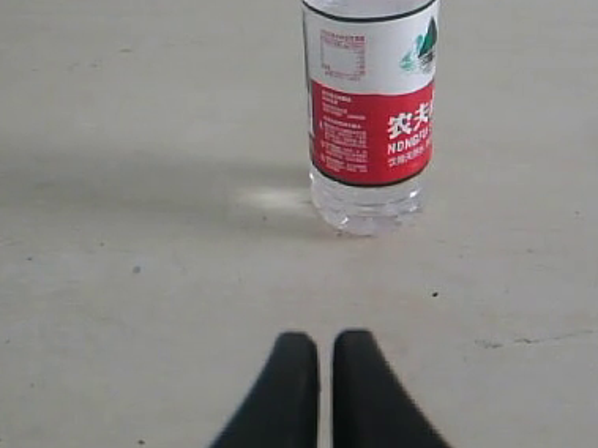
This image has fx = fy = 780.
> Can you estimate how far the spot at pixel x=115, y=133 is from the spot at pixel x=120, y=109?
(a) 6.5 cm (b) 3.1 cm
b
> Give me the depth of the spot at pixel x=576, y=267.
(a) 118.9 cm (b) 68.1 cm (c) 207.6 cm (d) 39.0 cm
d
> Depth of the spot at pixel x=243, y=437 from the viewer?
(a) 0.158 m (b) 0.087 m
b
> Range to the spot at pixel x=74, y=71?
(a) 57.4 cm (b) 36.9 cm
a
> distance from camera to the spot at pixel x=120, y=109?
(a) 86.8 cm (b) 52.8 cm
b
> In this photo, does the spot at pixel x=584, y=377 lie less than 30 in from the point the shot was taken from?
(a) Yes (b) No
a
